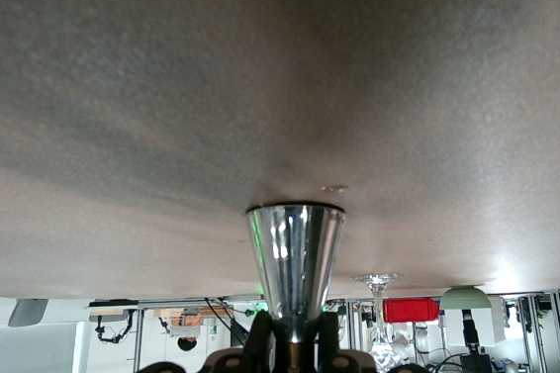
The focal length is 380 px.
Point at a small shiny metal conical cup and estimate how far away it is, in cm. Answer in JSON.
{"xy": [295, 235], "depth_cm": 13.7}
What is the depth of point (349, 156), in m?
0.098
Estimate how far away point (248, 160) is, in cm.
9.8
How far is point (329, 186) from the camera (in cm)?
12.1
